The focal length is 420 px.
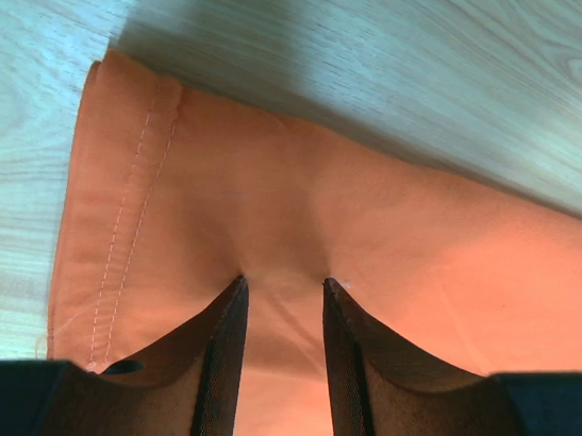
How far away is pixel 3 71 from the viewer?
9.7 cm

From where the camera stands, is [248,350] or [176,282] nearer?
[176,282]

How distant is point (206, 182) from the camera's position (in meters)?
0.123

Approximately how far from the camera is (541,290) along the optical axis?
17.7 centimetres

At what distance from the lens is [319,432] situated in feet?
0.757

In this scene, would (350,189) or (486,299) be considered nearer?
(350,189)

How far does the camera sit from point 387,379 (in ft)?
0.209

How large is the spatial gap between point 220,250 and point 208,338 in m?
0.054

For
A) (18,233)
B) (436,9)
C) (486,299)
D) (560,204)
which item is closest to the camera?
(436,9)

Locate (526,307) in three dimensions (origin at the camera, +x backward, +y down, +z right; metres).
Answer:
(-0.183, 0.040, 0.105)

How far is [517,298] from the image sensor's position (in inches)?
7.00

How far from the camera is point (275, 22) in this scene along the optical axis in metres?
0.100

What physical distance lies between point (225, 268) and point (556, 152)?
0.385ft

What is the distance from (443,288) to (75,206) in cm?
13.7

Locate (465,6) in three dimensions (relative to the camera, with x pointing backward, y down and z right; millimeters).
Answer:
(-104, -52, 43)

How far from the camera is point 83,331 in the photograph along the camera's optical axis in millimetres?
147

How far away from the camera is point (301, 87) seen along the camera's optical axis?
11.1cm

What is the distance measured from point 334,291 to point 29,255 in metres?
0.097

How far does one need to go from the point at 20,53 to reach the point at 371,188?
0.327 ft

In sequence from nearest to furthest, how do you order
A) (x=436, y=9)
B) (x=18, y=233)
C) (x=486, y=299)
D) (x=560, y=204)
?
(x=436, y=9), (x=18, y=233), (x=560, y=204), (x=486, y=299)

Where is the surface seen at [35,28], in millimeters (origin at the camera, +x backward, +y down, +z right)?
(-93, -43, -57)

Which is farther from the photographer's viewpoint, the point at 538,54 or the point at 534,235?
the point at 534,235
